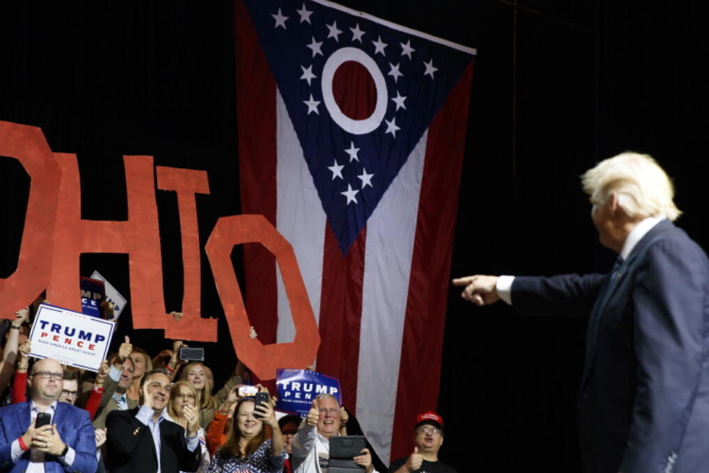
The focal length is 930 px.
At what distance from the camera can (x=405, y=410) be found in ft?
24.1

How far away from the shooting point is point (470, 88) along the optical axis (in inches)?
332

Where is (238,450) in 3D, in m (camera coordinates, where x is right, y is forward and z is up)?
(-0.62, 4.95, -1.14)

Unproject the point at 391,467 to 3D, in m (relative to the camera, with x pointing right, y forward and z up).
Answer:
(0.24, 5.93, -1.46)

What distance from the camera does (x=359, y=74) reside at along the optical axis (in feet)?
24.9

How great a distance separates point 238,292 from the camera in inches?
243

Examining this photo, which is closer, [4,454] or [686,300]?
[686,300]

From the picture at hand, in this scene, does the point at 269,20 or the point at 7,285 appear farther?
the point at 269,20

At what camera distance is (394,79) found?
776 centimetres

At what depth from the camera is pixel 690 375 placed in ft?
6.21

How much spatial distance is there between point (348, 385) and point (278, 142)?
1.93 meters

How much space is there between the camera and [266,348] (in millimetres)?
6117

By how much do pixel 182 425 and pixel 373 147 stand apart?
3298 mm

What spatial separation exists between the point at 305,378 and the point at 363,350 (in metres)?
1.77

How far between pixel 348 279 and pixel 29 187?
251 centimetres

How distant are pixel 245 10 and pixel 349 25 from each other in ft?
3.26

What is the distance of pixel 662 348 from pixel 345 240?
545cm

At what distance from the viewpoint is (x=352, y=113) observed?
7.52 m

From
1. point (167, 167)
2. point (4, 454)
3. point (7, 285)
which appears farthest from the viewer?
point (167, 167)

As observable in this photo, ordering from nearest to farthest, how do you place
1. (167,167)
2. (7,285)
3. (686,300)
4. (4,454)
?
(686,300), (4,454), (7,285), (167,167)

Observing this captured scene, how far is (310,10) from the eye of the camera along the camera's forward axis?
7374 mm

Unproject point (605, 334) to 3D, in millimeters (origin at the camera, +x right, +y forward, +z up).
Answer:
(554, 2075, -217)

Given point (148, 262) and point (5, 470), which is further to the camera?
point (148, 262)
